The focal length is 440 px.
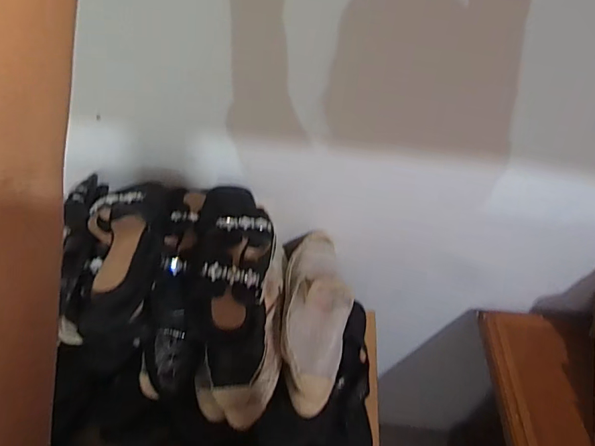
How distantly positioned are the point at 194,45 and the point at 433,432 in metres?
1.371

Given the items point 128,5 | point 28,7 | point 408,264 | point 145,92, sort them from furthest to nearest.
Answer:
point 408,264
point 145,92
point 128,5
point 28,7

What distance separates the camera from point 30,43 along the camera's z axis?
0.121 m

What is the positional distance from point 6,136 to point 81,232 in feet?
1.810

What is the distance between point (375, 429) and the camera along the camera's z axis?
728mm

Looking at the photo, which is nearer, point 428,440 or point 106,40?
point 106,40

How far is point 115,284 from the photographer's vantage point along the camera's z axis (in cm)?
53.2

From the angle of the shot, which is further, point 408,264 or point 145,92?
point 408,264

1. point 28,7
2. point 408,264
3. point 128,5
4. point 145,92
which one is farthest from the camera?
point 408,264

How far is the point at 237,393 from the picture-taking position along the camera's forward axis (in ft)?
1.906

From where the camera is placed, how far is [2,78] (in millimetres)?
118

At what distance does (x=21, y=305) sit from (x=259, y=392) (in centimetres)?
51.2

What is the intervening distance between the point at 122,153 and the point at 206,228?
20.1cm

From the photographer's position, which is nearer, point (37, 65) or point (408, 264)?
point (37, 65)

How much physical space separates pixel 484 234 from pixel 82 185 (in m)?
0.731

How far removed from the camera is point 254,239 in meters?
0.662

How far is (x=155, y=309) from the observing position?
0.607 metres

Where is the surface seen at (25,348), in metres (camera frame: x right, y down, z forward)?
(-0.086, 0.040, 0.140)

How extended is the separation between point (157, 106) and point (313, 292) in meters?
0.375

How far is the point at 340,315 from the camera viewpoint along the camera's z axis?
643 mm

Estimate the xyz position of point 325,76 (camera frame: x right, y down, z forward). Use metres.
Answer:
(0.039, -0.198, 0.599)

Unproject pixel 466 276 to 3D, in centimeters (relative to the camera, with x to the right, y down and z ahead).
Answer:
(34.8, 11.1, 91.3)

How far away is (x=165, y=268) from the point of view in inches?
24.62
